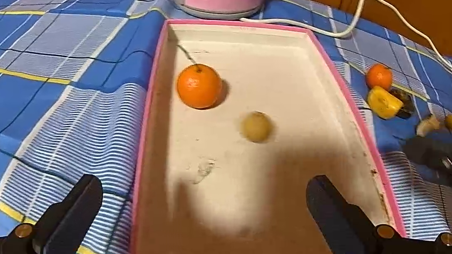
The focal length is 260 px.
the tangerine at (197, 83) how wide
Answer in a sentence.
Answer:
My estimate is 4.0 centimeters.
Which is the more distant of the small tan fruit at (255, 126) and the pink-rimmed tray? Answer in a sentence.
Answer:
The small tan fruit is more distant.
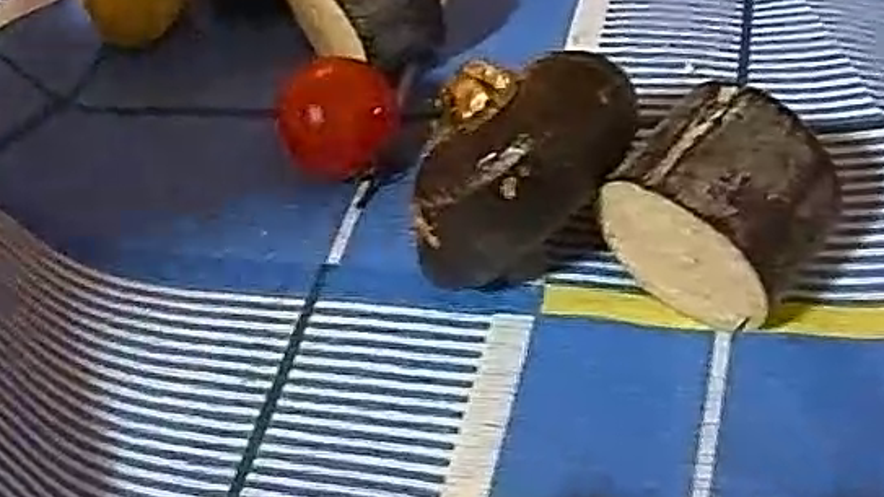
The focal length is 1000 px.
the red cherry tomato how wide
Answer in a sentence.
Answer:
My estimate is 2.5 centimeters.
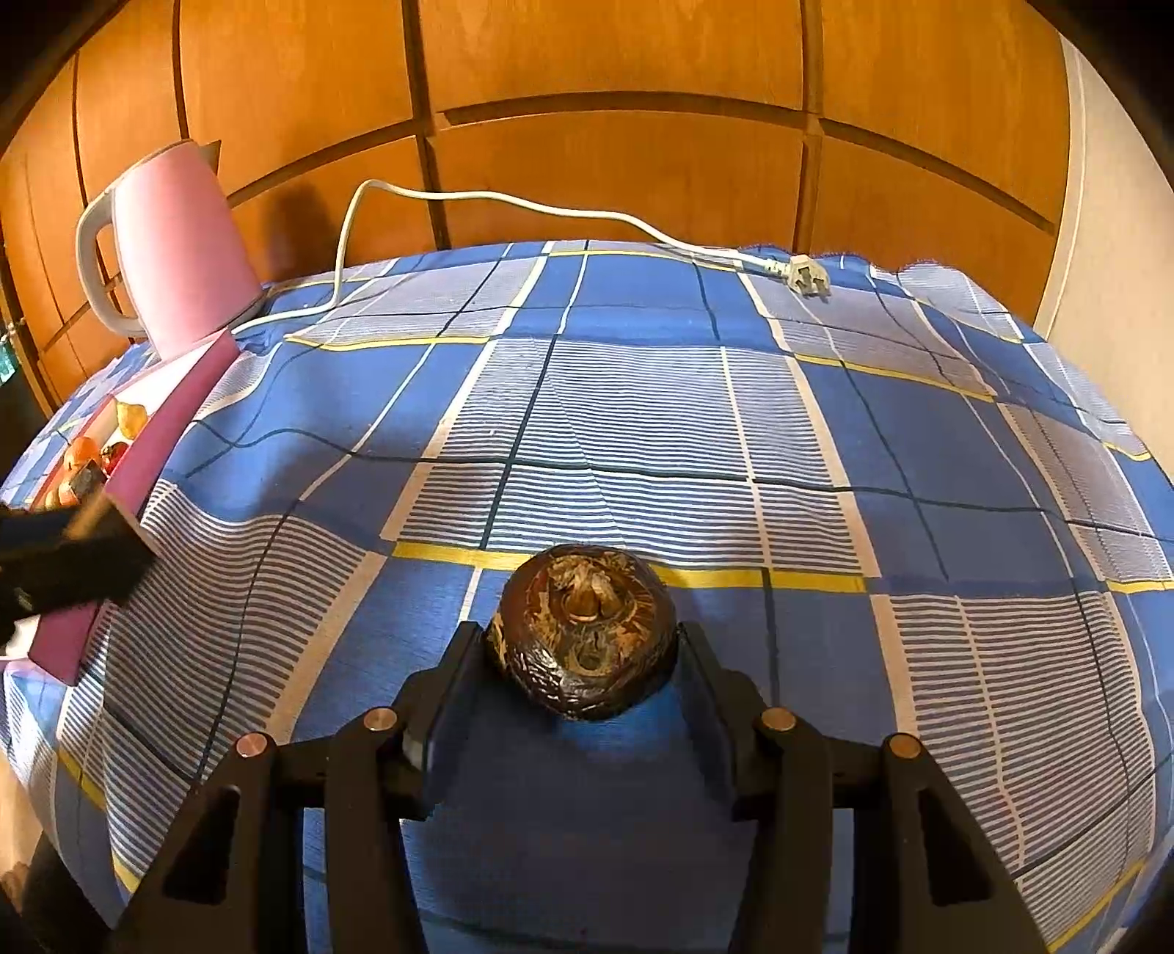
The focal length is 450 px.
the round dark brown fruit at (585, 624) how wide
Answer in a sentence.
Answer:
My estimate is 4.5 centimeters.
